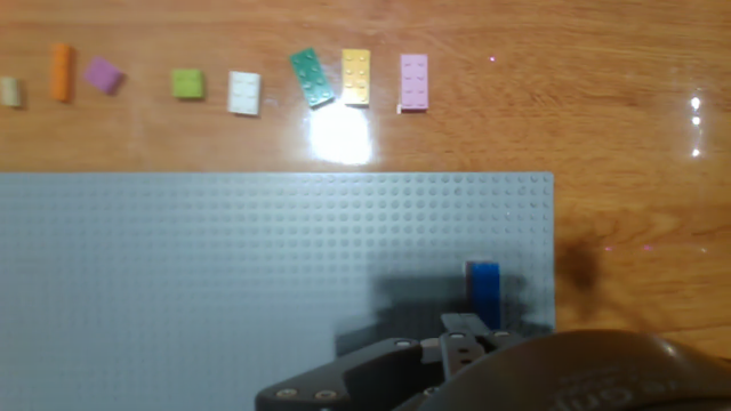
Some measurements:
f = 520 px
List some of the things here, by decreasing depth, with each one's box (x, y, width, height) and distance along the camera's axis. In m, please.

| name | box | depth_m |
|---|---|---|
| gray lego baseplate | [0, 172, 555, 239] | 0.317 |
| blue lego brick | [466, 261, 37, 69] | 0.314 |
| purple lego brick | [401, 55, 27, 55] | 0.311 |
| green lego brick | [290, 48, 44, 59] | 0.310 |
| yellow lego brick | [342, 49, 28, 56] | 0.310 |
| white lego brick | [228, 72, 32, 43] | 0.309 |
| green lego brick | [172, 70, 32, 28] | 0.307 |
| purple lego brick | [85, 57, 37, 38] | 0.303 |
| orange lego brick | [51, 43, 22, 60] | 0.303 |
| white lego brick | [0, 78, 21, 29] | 0.303 |

